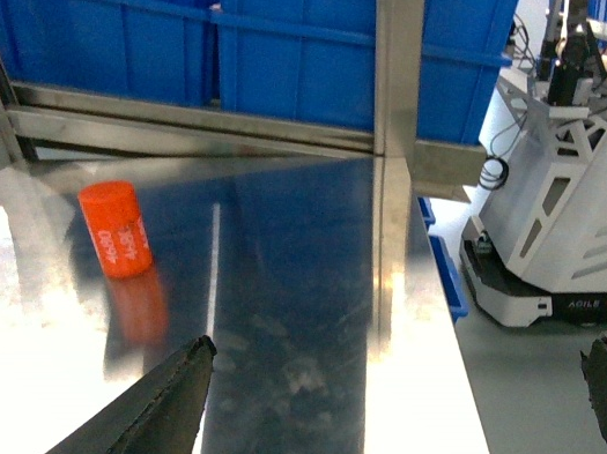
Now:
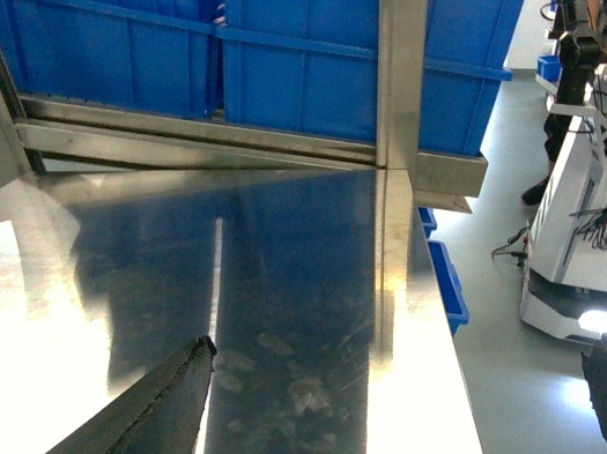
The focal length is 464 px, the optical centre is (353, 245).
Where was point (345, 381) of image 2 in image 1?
[341, 362]
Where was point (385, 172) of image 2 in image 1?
[383, 160]
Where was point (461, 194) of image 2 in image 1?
[460, 184]
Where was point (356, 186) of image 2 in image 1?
[354, 174]
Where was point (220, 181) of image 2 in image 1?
[215, 169]
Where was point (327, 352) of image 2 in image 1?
[323, 333]
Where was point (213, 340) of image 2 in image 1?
[206, 321]
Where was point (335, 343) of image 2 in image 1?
[332, 324]
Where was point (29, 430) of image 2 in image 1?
[15, 410]
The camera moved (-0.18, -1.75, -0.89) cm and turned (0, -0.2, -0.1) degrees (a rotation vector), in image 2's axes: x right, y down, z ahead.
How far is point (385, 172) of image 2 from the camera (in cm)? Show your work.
Match in image 1: (383, 160)
Lens distortion: small
With the camera's turn undone = (383, 160) rotated by (0, 0.2, 0.1) degrees = (385, 160)
Parallax in y = 160 - 172 = -12 px
Pixels from centre = 160 - 245 = -85 px
Depth = (focal length × move down - pixels from centre × move ahead) / parallax = (464 × (-1.75) - (-85) × (-0.89)) / (-12) = (-812 - 75.65) / (-12) = -887.65 / (-12) = 74.0 cm
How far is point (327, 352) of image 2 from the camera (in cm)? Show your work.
Match in image 1: (323, 333)
Lens distortion: small
With the camera's turn undone = (323, 333) rotated by (0, 0.2, 0.1) degrees = (324, 333)
Parallax in y = 333 - 352 = -19 px
Pixels from centre = 333 - 245 = 88 px
Depth = (focal length × move down - pixels from centre × move ahead) / parallax = (464 × (-1.75) - 88 × (-0.89)) / (-19) = (-812 - (-78.32)) / (-19) = -733.68 / (-19) = 38.6 cm
